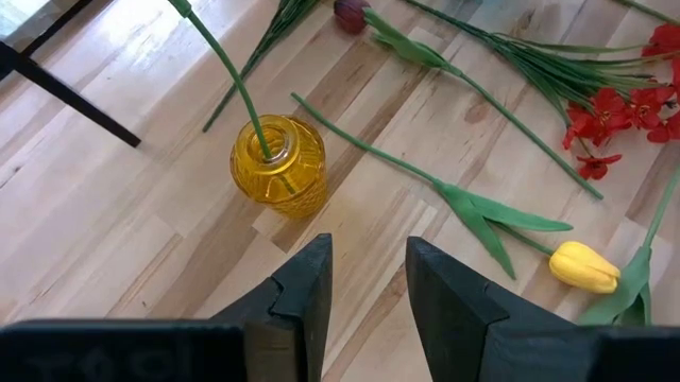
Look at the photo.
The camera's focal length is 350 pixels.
**For my lab report, what is the width of the yellow tulip at (x=583, y=266)? Reply in plain English.**
About 3 centimeters across.

**How far would I have to move to get from the yellow vase at (x=278, y=168) to the yellow tulip at (x=583, y=266) in a straight line? Reply in plain English.**
I get 24 centimeters.

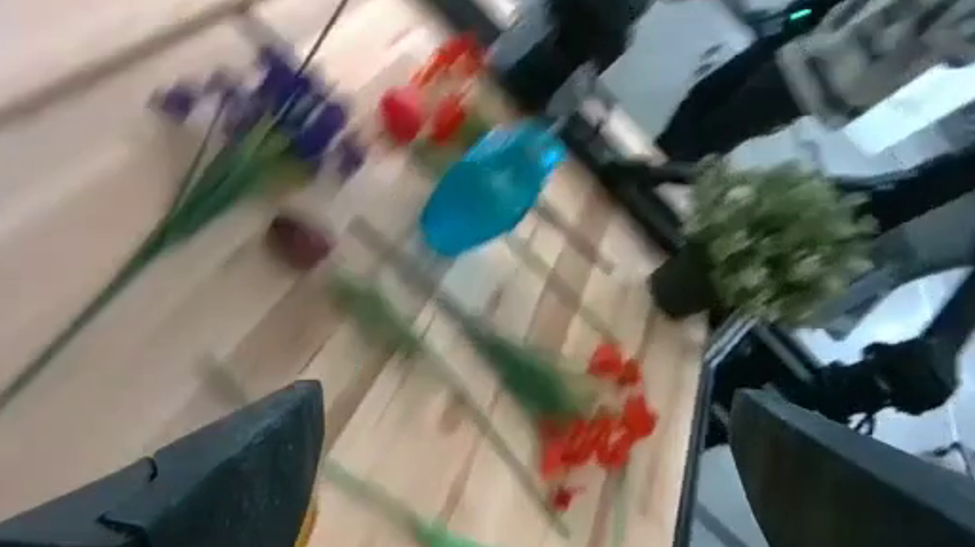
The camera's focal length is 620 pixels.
**For my lab report, what is the width of the blue vase at (x=495, y=183)? Reply in plain English.**
About 7 centimeters across.

